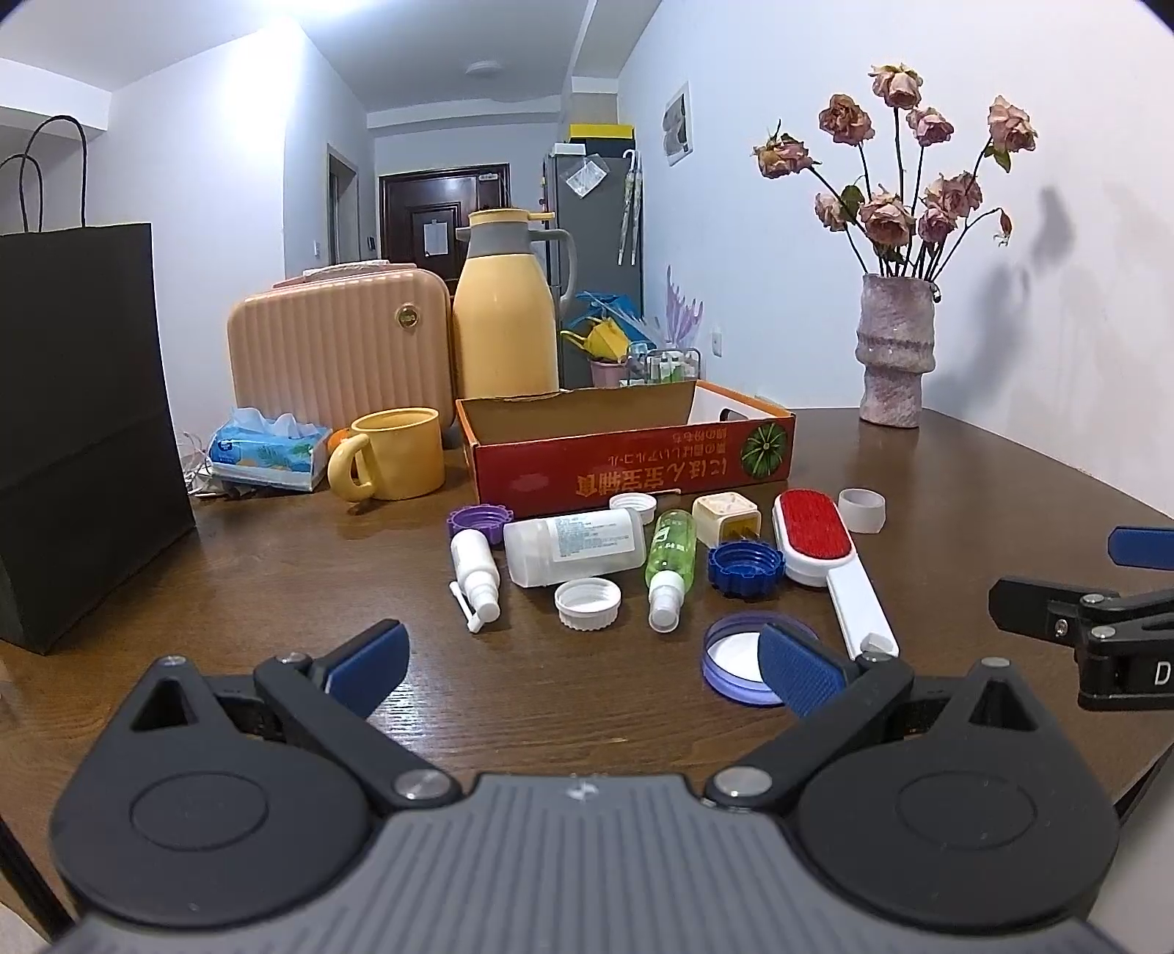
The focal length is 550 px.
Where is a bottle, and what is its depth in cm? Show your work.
Position in the image: (674, 538)
Edge pixels: (646, 568), (693, 574)
Size in pixels = sqrt((693 - 646)^2 + (574 - 568)^2) = 47 px
True size ≈ 3.1 cm
Distance from the camera = focal length * true size / size in pixels = 550 * 3.1 / 47 = 36.3 cm
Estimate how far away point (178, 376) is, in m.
2.460
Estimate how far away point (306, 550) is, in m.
0.442
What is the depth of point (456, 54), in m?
2.864
